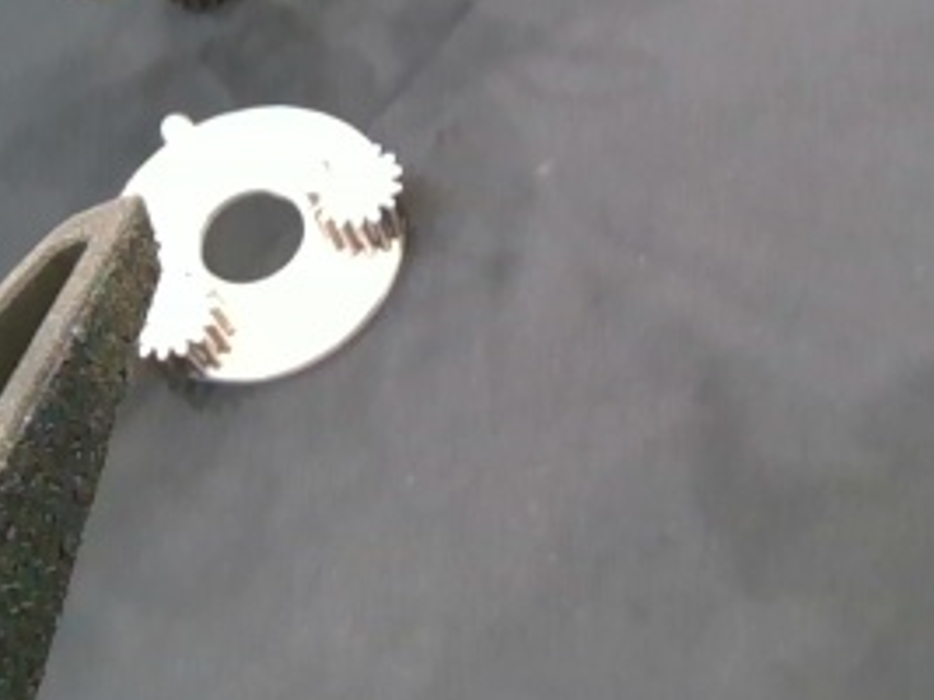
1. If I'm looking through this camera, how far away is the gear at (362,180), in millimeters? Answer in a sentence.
Measured from the camera, the gear at (362,180) is 494 millimeters away.
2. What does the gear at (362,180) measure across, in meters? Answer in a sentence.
The width of the gear at (362,180) is 0.039 meters.
